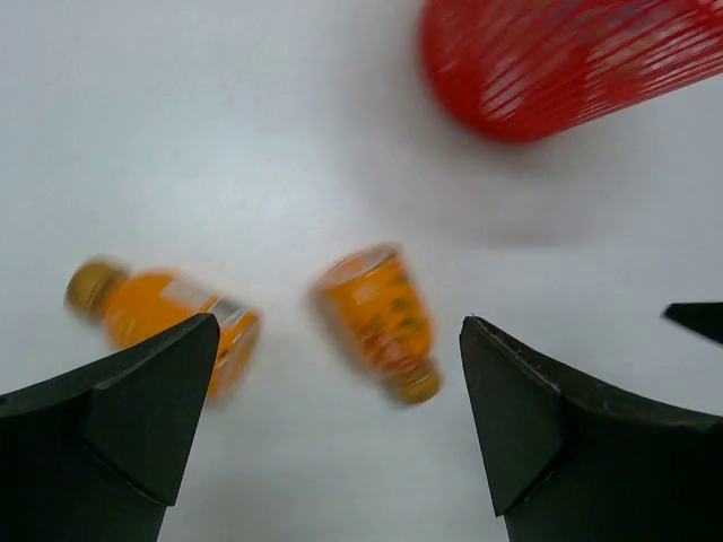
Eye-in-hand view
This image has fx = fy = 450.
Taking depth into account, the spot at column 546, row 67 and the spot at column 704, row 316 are 20.2 cm apart.
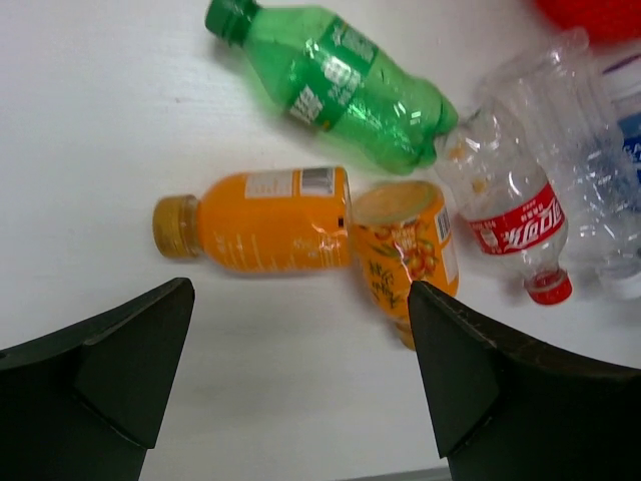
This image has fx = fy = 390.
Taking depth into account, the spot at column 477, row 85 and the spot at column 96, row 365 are 31.0 cm apart.
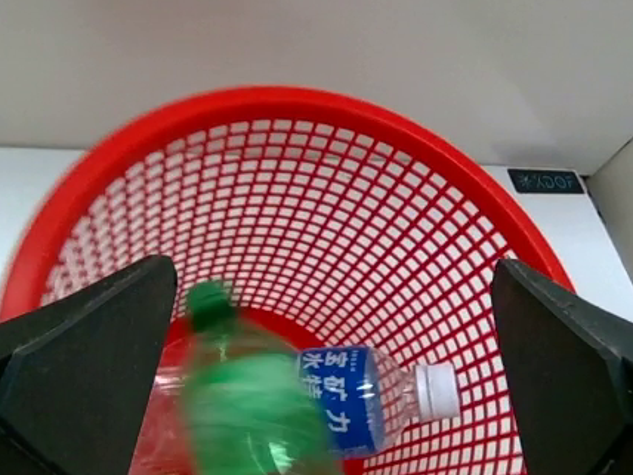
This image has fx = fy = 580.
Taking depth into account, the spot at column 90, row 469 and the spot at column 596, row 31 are 53.4 cm apart.
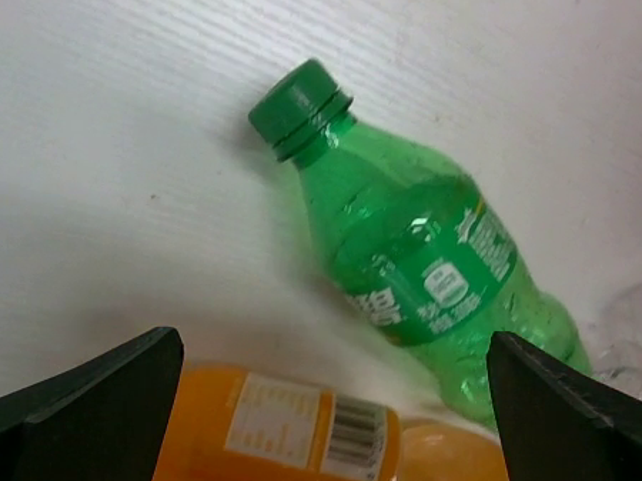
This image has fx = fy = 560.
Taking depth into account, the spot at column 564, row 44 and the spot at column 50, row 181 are 21.2 cm apart.
